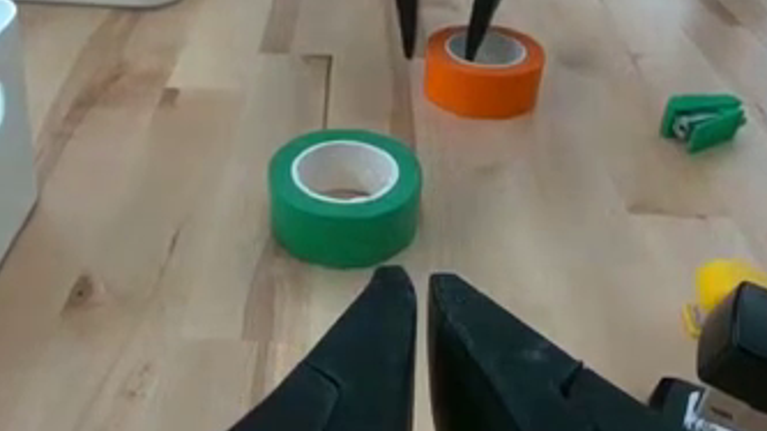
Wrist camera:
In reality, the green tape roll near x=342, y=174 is 0.055 meters wide.
